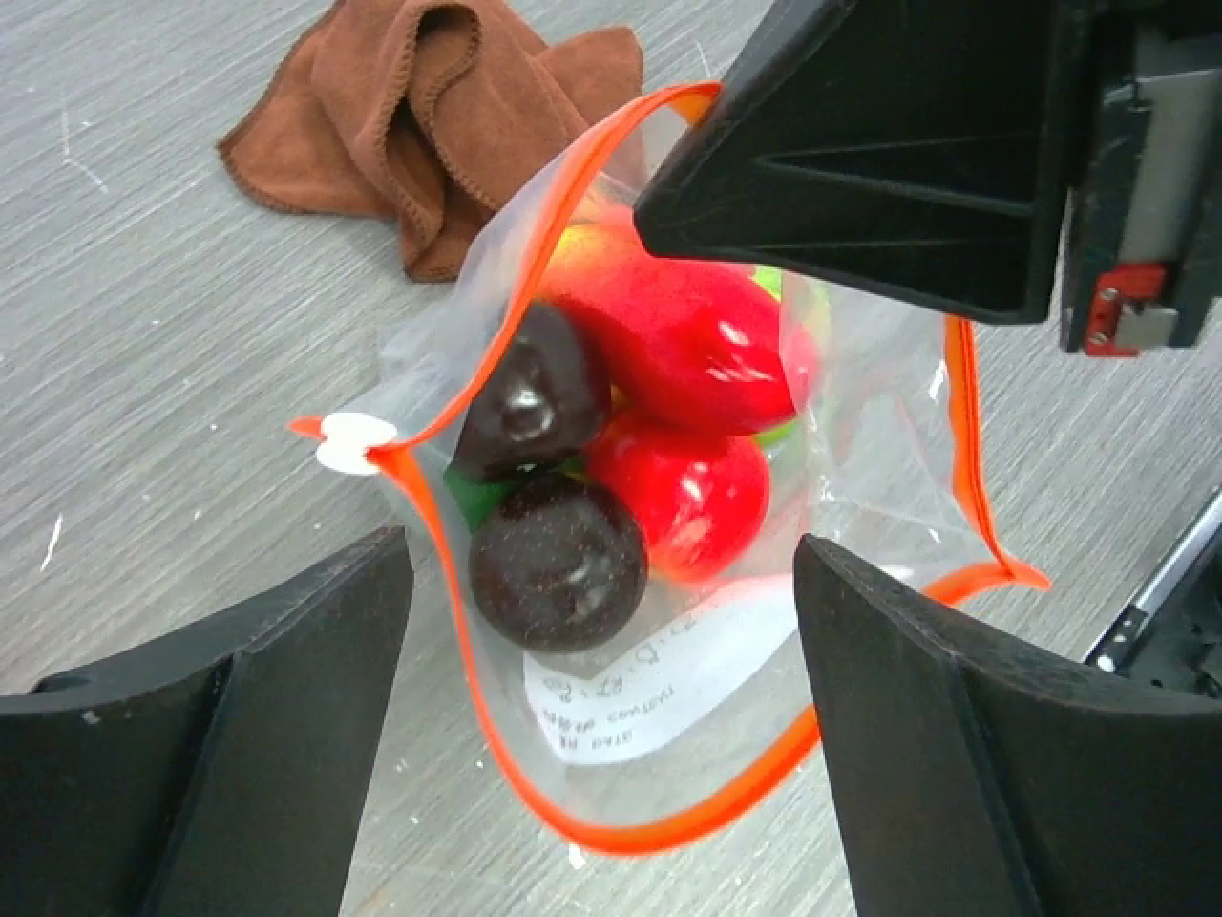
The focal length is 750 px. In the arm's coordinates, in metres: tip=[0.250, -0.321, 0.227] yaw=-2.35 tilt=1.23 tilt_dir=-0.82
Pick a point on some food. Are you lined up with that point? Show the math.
Food: pixel (558, 553)
Going straight down, the gripper lands at: (563, 618)
Offset right in the image ≈ -0.002 m
Offset up in the image ≈ 0.021 m
Image right, in the arm's axes = (cos(yaw), sin(yaw)) = (cos(-2.35), sin(-2.35)) = (-0.703, -0.711)
Image up, in the arm's axes = (-sin(yaw), cos(yaw)) = (0.711, -0.703)
Move = offset right · image right + offset up · image up = -0.002 · (-0.703, -0.711) + 0.021 · (0.711, -0.703) = (0.016, -0.013) m
Goal = tip + move = (0.250, -0.321) + (0.016, -0.013) = (0.266, -0.334) m
Length of the move = √(0.016² + (-0.013)²) = 0.021 m
Lined up (within 0.02 m)? 0.021 ≥ 0.02, so no
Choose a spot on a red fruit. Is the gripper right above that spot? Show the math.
Red fruit: pixel (694, 488)
Going straight down, the gripper lands at: (563, 618)
Offset right in the image ≈ 0.050 m
Offset up in the image ≈ 0.052 m
Image right, in the arm's axes = (cos(yaw), sin(yaw)) = (cos(-2.35), sin(-2.35)) = (-0.703, -0.711)
Image up, in the arm's axes = (-sin(yaw), cos(yaw)) = (0.711, -0.703)
Move = offset right · image right + offset up · image up = 0.050 · (-0.703, -0.711) + 0.052 · (0.711, -0.703) = (0.002, -0.072) m
Goal = tip + move = (0.250, -0.321) + (0.002, -0.072) = (0.252, -0.393) m
Length of the move = √(0.002² + (-0.072)²) = 0.072 m
Lined up (within 0.02 m)? 0.072 ≥ 0.02, so no
